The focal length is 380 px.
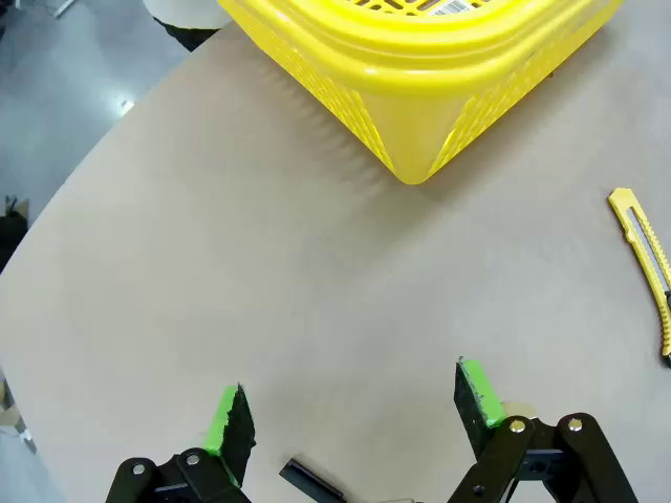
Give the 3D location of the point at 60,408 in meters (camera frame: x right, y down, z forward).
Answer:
(-0.263, 0.147, 0.275)

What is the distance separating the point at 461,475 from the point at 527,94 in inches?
11.04

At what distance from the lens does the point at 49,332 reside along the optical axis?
0.945ft

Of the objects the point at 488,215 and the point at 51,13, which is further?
the point at 51,13

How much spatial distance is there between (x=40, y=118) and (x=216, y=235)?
2.177m

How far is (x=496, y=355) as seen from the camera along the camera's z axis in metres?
0.225

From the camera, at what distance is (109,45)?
1558 mm

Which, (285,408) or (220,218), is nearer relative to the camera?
(285,408)

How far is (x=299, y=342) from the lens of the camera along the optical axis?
24.8cm

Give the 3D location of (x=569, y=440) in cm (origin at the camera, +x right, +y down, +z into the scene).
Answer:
(6.2, 4.9, 7.8)

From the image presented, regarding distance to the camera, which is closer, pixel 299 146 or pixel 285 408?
pixel 285 408

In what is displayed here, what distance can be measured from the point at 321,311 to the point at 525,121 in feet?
0.665

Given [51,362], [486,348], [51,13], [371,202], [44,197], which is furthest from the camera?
[51,13]

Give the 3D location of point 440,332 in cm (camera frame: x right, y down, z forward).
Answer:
(6.8, 5.0, 23.4)

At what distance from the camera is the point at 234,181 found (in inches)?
10.73

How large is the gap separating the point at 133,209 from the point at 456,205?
0.253 m

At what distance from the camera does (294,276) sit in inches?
10.03

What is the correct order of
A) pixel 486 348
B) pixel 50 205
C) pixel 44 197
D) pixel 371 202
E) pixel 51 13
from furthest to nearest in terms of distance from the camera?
pixel 51 13
pixel 44 197
pixel 50 205
pixel 371 202
pixel 486 348

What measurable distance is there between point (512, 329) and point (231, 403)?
186 millimetres

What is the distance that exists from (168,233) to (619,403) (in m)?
0.365

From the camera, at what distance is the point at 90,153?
307 mm

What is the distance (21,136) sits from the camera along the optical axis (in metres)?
1.592

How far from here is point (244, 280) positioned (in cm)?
26.0
